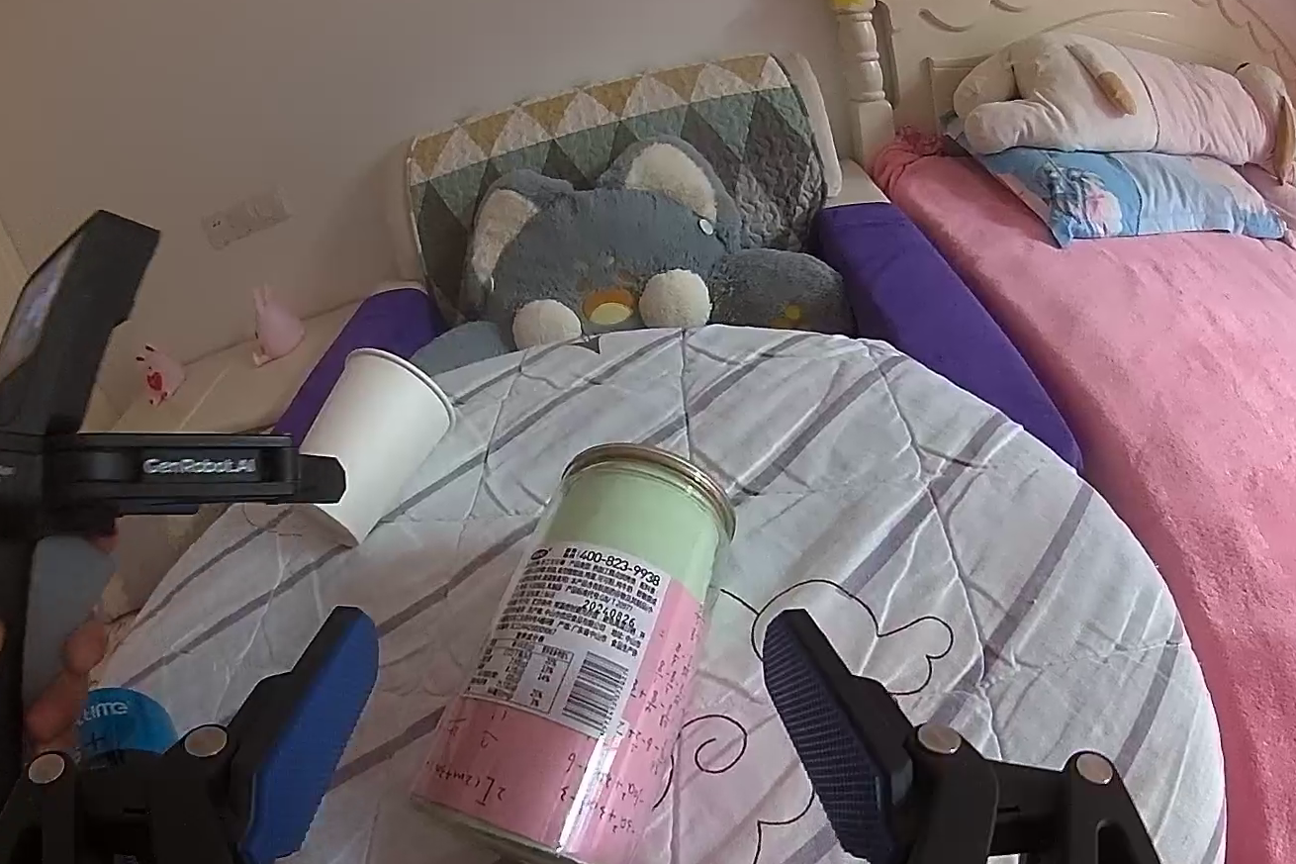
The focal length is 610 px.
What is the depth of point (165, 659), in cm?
28.5
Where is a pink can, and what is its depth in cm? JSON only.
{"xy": [554, 748], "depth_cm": 14.0}
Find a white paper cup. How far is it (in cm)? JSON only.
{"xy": [383, 418], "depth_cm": 30.5}
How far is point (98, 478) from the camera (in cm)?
13.7
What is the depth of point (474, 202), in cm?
93.1
